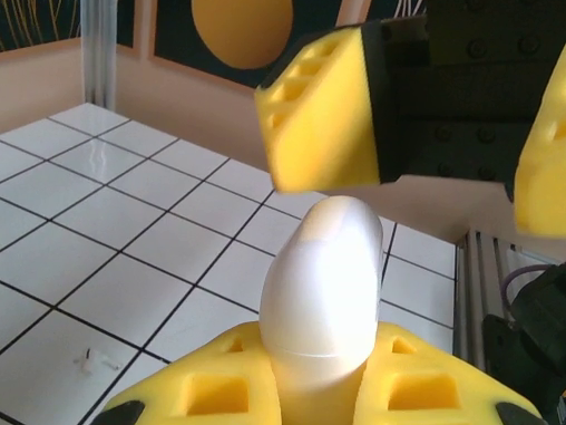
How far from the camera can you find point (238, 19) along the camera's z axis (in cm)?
70.9

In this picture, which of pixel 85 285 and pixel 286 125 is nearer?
pixel 286 125

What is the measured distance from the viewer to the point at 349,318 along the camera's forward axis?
73 mm

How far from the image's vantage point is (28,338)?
1.350 ft

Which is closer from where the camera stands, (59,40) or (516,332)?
(516,332)

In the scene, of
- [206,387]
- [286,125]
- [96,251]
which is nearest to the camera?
[206,387]

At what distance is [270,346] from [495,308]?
0.596 m

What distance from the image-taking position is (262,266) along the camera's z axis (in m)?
0.556

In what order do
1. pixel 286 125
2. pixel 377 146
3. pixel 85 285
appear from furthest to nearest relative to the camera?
1. pixel 85 285
2. pixel 377 146
3. pixel 286 125

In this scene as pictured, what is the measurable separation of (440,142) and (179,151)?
63.0 cm

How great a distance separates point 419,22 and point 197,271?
1.381 ft

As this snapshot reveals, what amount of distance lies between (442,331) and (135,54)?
2.256ft

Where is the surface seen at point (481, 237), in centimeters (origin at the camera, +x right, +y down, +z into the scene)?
(33.6, 4.1, 73.2)

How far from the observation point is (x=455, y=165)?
0.167 metres

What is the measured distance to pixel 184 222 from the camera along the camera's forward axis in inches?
23.40

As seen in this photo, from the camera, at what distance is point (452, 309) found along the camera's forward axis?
1.857 ft

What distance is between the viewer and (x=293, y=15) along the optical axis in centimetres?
67.7

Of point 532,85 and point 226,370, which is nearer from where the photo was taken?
point 226,370

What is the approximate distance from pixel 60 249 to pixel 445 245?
535 mm

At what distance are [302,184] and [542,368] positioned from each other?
41.3 cm

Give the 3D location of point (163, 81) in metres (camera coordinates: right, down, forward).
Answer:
(-0.220, -0.240, 0.807)

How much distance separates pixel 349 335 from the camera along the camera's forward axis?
0.239 ft

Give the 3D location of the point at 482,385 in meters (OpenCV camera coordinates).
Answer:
(0.030, 0.026, 0.066)
